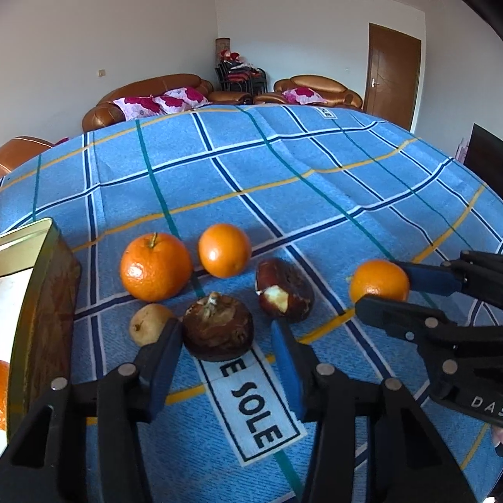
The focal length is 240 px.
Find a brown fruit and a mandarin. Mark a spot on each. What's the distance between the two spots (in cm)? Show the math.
Brown fruit: at (218, 332), depth ≈ 11.2 cm
Mandarin: at (156, 262), depth ≈ 13.4 cm
Offset in the image plane ≈ 5.0 cm
Depth offset = 13.4 − 11.2 = 2.2 cm
Straight-line distance = √(offset in the image plane² + depth offset²) = √(5.0² + 2.2²) = 5.5 cm
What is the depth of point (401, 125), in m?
2.583
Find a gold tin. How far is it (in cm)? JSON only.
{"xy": [42, 339], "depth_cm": 9.9}
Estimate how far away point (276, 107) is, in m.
0.308
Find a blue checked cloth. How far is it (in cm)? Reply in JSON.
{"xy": [326, 194], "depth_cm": 22.6}
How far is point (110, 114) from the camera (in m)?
1.742
